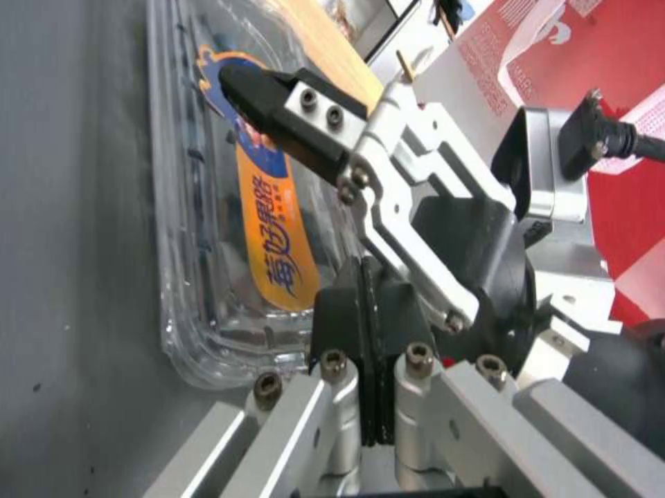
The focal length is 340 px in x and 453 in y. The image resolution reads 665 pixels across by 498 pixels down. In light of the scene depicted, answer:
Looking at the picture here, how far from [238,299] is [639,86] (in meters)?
0.291

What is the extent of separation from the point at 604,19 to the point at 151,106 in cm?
32.6

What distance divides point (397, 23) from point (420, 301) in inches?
129.97

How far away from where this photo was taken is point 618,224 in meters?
0.239

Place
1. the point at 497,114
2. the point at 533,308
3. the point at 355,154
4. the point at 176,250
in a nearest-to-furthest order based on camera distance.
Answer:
the point at 355,154
the point at 533,308
the point at 176,250
the point at 497,114

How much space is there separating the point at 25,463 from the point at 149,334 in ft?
0.135

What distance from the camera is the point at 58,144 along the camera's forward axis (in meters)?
0.119

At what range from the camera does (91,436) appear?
9.3cm

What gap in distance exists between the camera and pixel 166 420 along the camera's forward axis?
11.0 centimetres

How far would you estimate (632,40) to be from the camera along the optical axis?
24.3cm

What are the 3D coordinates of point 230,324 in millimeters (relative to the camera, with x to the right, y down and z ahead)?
(-44, 24, 145)

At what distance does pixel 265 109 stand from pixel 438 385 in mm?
81

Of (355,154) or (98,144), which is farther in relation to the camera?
(98,144)

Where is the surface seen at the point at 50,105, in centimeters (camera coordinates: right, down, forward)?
(-10.4, -4.0, 12.2)

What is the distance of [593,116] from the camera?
0.124 m

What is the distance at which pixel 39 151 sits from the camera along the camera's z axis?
4.43 inches

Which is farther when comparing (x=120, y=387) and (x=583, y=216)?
(x=583, y=216)

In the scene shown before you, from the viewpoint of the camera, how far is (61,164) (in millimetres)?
117

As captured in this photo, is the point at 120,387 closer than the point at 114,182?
Yes

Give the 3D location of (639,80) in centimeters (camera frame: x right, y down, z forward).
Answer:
(21.7, -9.1, 23.6)

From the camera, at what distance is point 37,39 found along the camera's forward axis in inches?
5.09

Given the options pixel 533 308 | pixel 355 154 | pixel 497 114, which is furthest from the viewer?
pixel 497 114

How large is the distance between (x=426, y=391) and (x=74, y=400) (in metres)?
0.096
